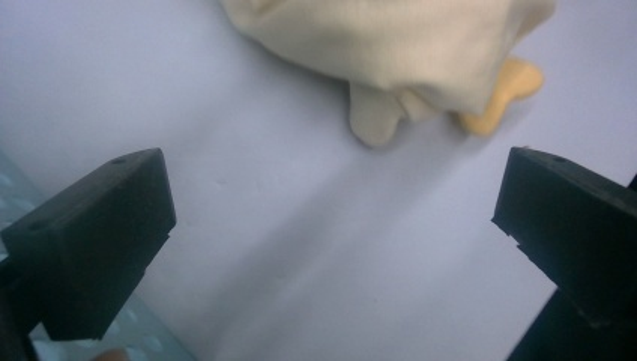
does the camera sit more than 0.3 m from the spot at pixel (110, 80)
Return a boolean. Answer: False
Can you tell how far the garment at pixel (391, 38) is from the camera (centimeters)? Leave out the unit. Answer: 13.0
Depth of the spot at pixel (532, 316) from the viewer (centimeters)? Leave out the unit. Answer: 17.3
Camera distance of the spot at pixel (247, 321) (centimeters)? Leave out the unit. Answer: 15.4
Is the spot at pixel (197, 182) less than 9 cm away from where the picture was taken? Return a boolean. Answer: False
